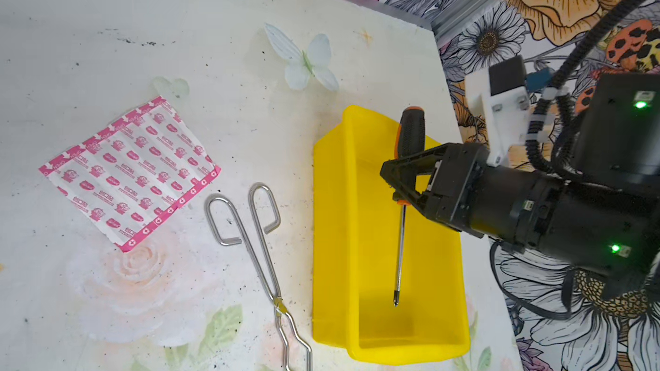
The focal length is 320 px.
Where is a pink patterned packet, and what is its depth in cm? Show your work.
Pixel: (141, 167)
Edge pixels: (81, 211), (184, 124)
Span in pixels = √((184 - 81)² + (211 - 124)²) = 135 px
Real span ≈ 11.5 cm
Distance from the camera = focal length × real span / span in pixels = 320 × 11.5 / 135 = 27.3 cm
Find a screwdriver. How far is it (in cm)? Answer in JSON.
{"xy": [412, 129], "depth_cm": 33.3}
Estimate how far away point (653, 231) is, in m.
0.197
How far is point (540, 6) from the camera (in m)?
0.537
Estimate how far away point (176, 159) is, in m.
0.300
